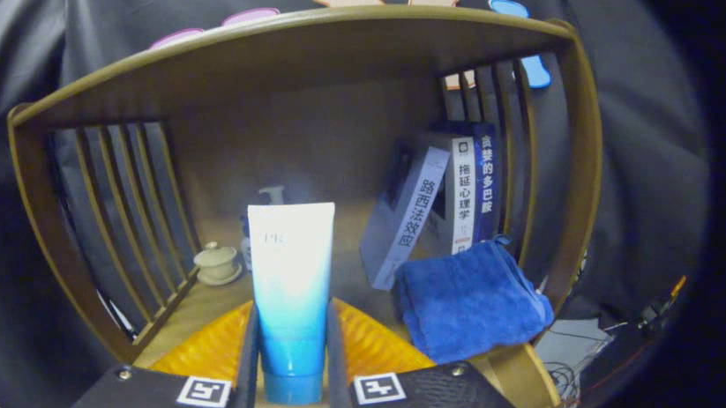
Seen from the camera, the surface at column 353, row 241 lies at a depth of 58.2 cm.
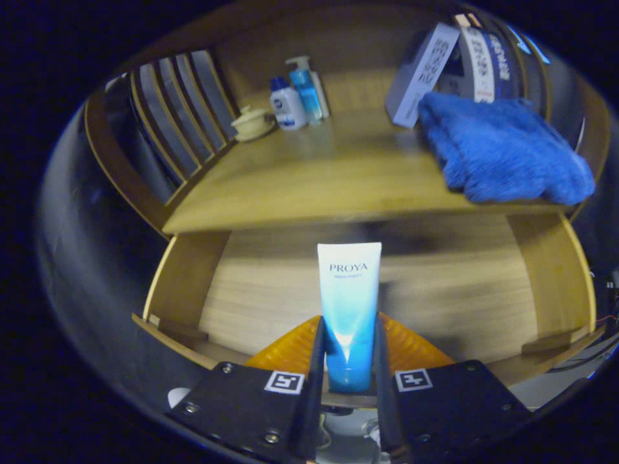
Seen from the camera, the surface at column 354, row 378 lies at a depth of 10.0 cm.
